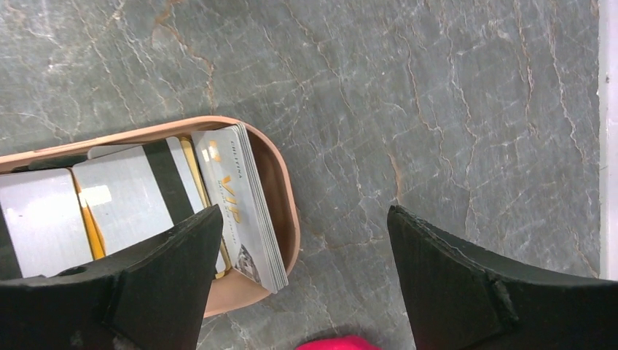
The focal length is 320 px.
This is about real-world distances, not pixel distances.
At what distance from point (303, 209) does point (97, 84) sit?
142 mm

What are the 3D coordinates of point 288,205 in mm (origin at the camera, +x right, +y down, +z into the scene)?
(-10, 15, 165)

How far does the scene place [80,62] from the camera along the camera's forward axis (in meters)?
0.173

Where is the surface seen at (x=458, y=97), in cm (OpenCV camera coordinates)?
(10.8, -5.6, 22.4)

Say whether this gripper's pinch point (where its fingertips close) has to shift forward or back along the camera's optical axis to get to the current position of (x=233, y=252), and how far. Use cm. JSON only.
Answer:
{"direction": "forward", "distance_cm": 3.6}

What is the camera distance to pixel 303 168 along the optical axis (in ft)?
0.683

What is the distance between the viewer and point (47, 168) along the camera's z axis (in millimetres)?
167

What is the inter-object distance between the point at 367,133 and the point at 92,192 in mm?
166

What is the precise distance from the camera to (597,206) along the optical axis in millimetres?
266

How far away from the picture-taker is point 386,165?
8.66 inches

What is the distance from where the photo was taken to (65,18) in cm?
16.8

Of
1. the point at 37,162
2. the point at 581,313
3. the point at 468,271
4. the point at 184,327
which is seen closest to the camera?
the point at 581,313

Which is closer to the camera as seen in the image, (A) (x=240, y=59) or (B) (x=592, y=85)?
(A) (x=240, y=59)

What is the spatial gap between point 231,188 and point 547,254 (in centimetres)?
26.9

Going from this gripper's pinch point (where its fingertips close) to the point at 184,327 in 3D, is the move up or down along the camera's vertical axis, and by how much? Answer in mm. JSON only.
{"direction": "down", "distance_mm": 33}

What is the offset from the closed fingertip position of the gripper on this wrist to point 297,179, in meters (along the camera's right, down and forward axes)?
(-0.005, -0.014, 0.059)

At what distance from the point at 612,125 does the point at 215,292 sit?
331 mm

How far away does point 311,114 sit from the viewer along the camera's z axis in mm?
204

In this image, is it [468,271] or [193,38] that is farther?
[193,38]

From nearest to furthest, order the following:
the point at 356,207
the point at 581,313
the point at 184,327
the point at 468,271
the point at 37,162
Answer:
the point at 581,313, the point at 468,271, the point at 184,327, the point at 37,162, the point at 356,207

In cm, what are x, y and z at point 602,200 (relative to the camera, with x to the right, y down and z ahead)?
(25.1, 2.1, 26.7)

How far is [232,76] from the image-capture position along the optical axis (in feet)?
0.625

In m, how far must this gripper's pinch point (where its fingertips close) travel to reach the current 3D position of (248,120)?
0.078

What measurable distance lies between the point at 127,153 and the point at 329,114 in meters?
0.120

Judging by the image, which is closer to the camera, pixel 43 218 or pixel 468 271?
pixel 468 271

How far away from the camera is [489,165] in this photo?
0.238m
